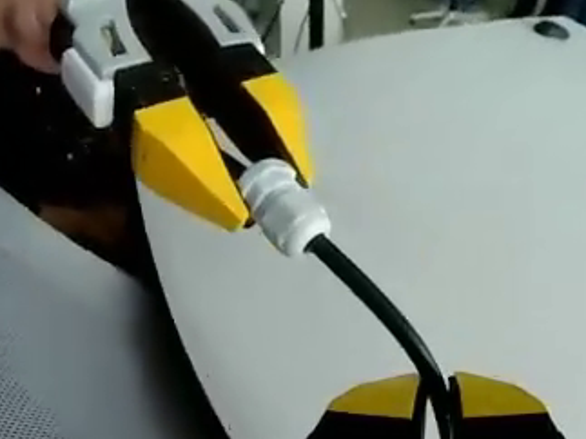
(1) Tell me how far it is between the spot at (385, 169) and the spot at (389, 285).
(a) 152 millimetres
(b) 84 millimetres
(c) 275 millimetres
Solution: (a) 152 millimetres
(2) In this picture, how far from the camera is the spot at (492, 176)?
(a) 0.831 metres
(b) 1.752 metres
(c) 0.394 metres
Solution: (c) 0.394 metres
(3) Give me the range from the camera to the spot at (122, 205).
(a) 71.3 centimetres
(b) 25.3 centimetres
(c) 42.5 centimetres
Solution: (a) 71.3 centimetres
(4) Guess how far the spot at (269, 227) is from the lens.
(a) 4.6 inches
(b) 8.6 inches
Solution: (a) 4.6 inches
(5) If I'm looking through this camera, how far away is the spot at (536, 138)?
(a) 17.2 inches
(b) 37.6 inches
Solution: (a) 17.2 inches
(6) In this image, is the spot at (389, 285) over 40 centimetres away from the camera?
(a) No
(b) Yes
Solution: (a) No
